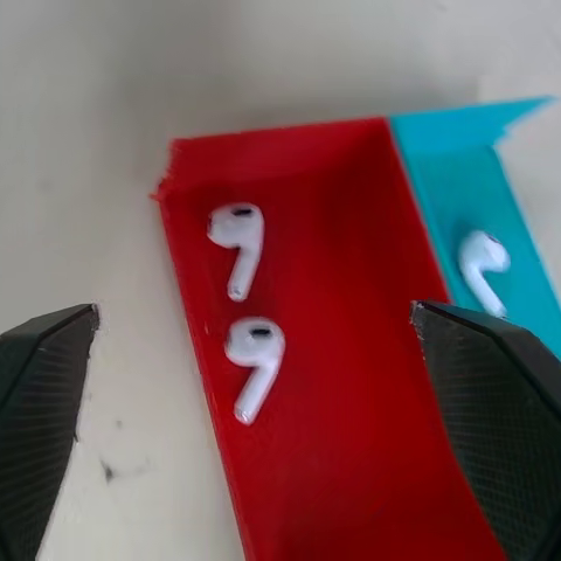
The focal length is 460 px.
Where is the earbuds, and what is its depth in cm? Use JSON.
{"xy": [237, 242], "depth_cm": 17.4}
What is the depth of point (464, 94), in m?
0.21
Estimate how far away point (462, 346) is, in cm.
8.4
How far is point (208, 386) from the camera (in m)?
0.16
